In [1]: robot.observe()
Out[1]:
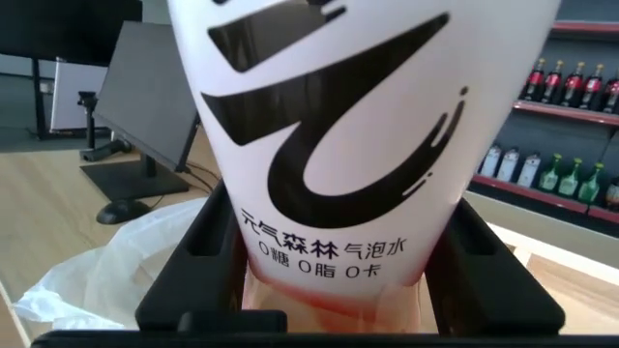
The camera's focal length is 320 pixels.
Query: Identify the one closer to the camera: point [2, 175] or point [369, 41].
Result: Point [369, 41]
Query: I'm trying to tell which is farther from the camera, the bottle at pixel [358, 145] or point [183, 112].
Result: Point [183, 112]
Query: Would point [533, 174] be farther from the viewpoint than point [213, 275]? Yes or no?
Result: Yes
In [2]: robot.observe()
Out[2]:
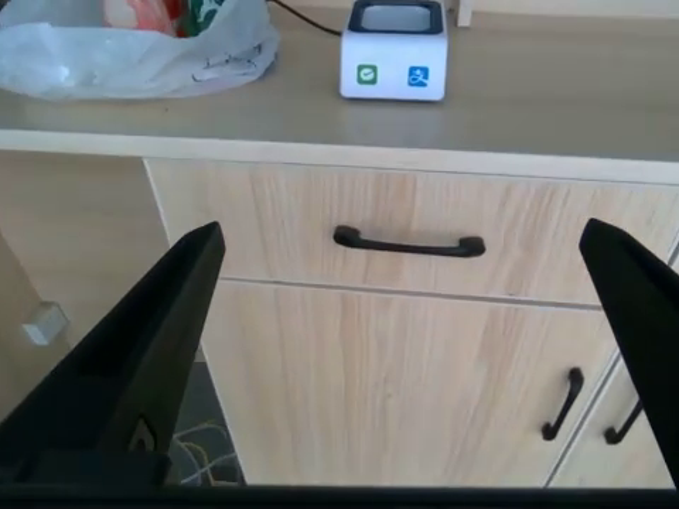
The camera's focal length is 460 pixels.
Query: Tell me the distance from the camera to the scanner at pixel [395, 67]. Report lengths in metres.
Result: 0.400 m
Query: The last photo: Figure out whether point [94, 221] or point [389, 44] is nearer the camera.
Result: Point [389, 44]
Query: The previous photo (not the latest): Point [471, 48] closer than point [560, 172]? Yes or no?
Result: Yes
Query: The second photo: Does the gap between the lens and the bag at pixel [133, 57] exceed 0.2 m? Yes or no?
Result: Yes
